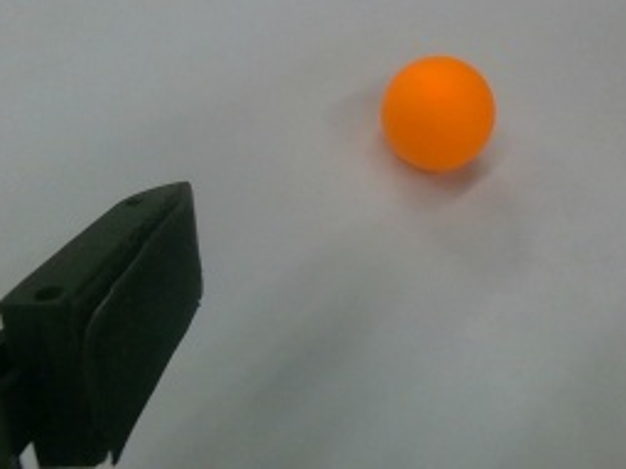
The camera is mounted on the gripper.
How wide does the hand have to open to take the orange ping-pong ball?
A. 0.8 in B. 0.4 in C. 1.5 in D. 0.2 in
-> C. 1.5 in
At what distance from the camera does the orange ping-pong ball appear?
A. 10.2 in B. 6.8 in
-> B. 6.8 in
